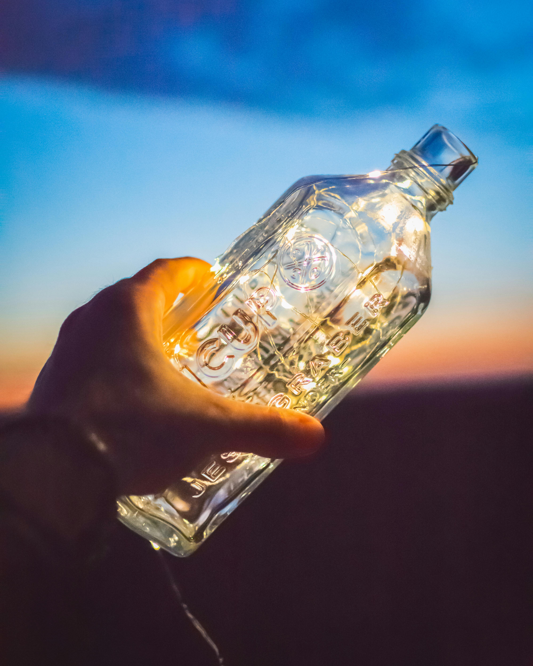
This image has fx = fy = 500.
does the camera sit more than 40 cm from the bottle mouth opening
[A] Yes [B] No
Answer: B
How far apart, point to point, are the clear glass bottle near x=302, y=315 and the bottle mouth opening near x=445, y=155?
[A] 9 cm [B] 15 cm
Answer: A
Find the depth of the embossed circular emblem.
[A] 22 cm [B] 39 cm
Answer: A
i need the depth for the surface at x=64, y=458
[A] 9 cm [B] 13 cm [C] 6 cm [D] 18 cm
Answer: D
